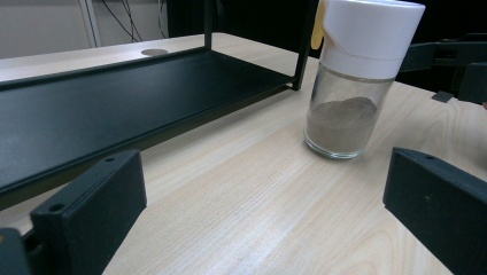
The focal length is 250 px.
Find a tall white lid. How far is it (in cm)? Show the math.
Position in the image: (369, 25)
Endpoints: (325, 35), (410, 41)
Size in the image = √((410 - 325)² + (41 - 35)²) = 85 px
Real size ≈ 5.4 cm
Distance = focal length × real size / size in the image = 250 × 5.4 / 85 = 15.9 cm
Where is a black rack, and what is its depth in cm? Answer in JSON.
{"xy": [82, 115], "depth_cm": 23.7}
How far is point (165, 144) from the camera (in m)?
0.228
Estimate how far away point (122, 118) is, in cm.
23.8
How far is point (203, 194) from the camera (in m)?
0.188
